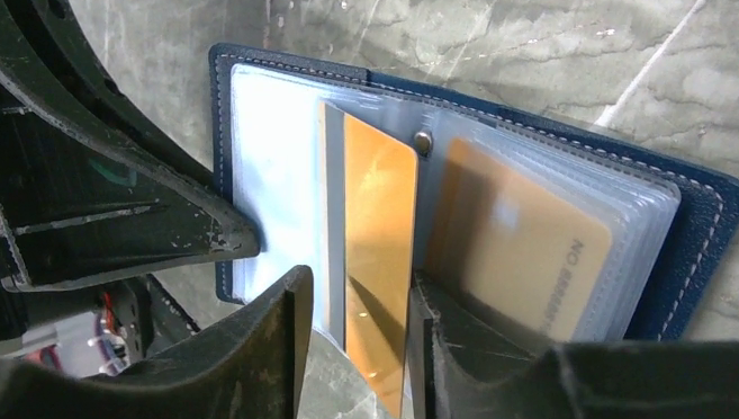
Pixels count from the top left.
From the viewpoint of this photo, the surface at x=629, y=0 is 10 cm away.
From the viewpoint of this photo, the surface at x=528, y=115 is 12 cm away.
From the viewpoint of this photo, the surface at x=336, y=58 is 17 cm away.
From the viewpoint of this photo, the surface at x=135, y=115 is 19 cm away.
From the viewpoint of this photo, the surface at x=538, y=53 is 12 cm away.
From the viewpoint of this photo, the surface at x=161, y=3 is 25 cm away.
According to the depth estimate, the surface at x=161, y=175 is 17 cm from the camera.
